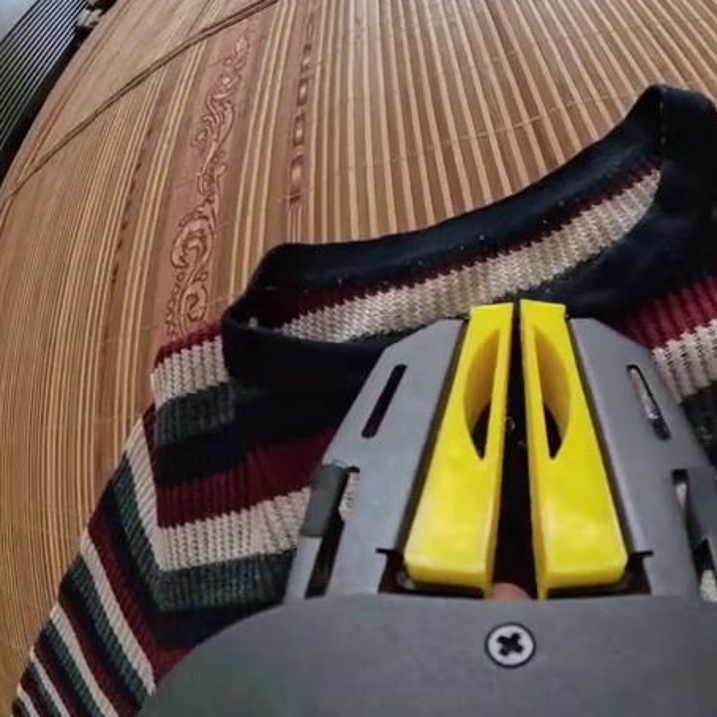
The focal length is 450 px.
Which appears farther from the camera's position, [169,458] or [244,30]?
[244,30]

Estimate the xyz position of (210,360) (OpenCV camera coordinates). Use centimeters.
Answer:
(-9.0, 0.3, 27.2)

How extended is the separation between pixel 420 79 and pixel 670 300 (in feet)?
0.77

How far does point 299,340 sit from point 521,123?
179mm

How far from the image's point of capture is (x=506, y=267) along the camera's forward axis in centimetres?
20.7

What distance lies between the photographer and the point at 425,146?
0.26 metres

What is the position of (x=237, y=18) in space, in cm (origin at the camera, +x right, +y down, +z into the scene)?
(-18.2, -40.2, 45.6)

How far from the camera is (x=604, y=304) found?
0.17 meters

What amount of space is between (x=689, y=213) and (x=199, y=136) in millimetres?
417

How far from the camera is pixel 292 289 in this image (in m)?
0.26

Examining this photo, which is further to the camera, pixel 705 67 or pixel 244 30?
pixel 244 30

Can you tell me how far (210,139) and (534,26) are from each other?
0.30 m

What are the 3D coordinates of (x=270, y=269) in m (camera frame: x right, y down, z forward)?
(-0.053, -0.051, 0.265)

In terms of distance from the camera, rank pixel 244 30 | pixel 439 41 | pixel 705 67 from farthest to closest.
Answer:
pixel 244 30 → pixel 439 41 → pixel 705 67

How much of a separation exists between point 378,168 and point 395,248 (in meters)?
0.07

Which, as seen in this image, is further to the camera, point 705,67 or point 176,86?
point 176,86

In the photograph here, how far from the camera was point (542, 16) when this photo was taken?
0.24m

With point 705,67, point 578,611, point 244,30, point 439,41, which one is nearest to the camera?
point 578,611

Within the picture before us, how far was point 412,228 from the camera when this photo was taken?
9.68 inches

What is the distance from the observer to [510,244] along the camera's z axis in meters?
0.21

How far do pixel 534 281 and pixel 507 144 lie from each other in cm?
9.5

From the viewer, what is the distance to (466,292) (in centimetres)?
21.5

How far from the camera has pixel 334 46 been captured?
0.34 m
